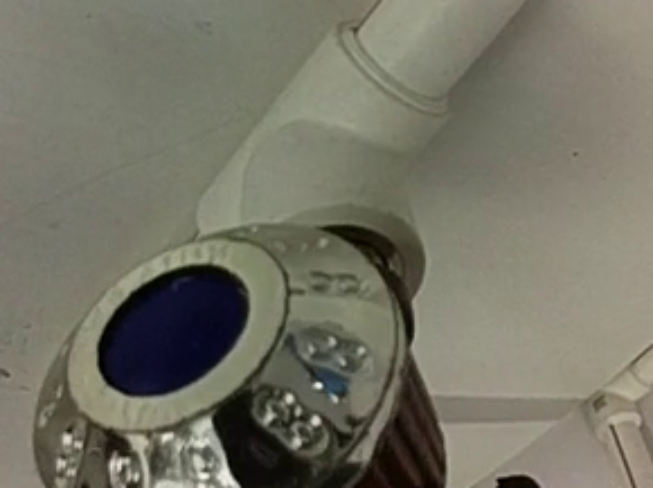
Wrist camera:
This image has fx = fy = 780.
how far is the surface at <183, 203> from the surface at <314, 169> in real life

Around 5.9 cm.

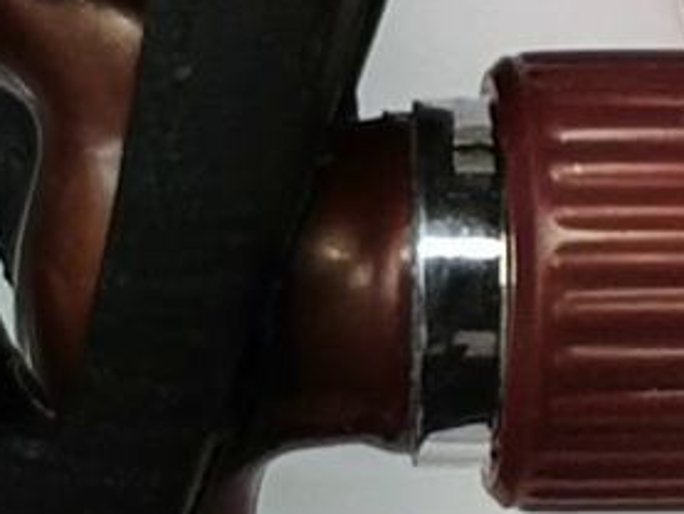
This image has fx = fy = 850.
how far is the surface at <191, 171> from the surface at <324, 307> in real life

Around 1.7 cm.

